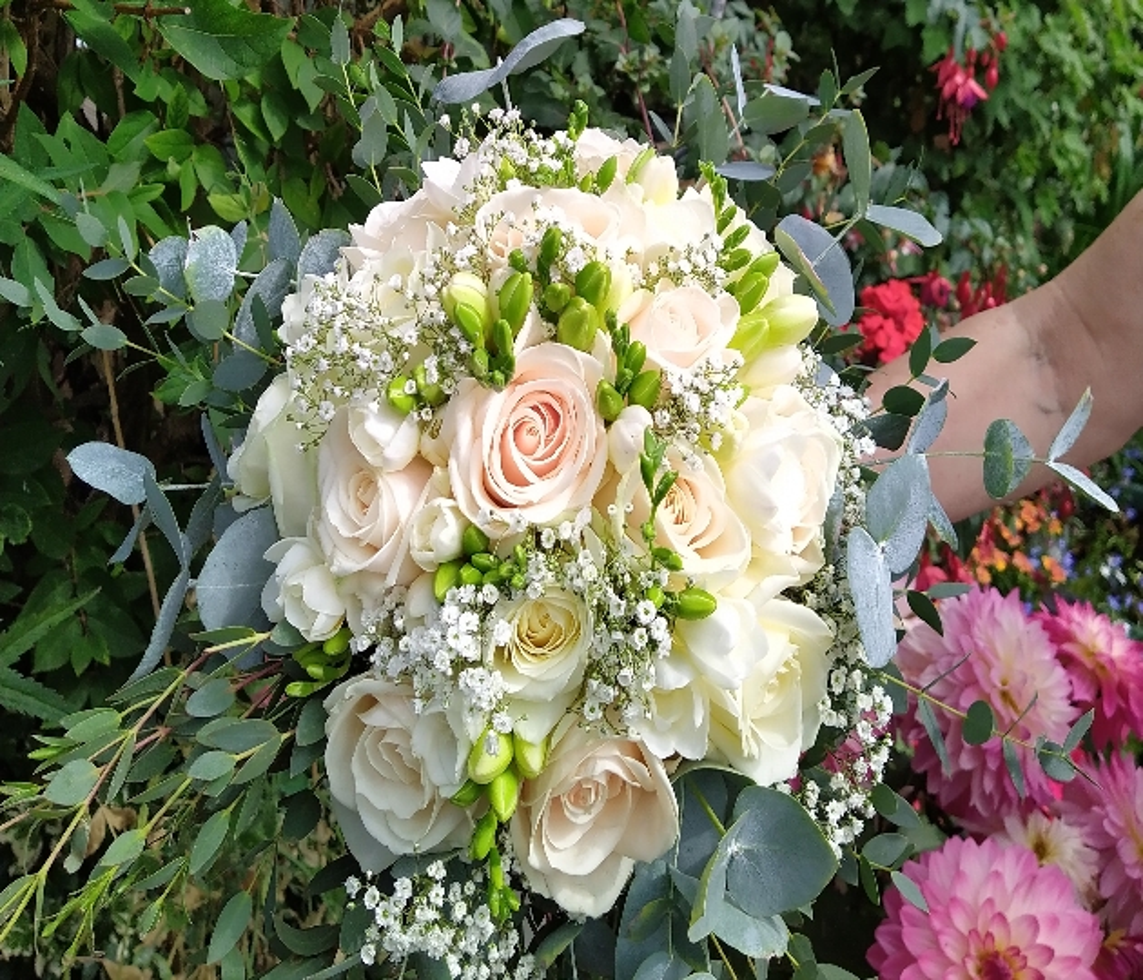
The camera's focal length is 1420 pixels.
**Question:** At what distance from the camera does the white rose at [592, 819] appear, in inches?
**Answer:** Around 19.8 inches.

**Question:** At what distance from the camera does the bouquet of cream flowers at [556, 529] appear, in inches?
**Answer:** Around 19.0 inches.

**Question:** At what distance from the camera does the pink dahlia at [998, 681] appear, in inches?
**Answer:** Around 28.1 inches.

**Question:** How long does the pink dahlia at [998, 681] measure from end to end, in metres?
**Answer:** Around 0.120 metres.

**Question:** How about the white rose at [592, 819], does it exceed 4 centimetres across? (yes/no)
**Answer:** Yes.

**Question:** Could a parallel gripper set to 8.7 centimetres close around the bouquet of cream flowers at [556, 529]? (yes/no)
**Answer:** No.

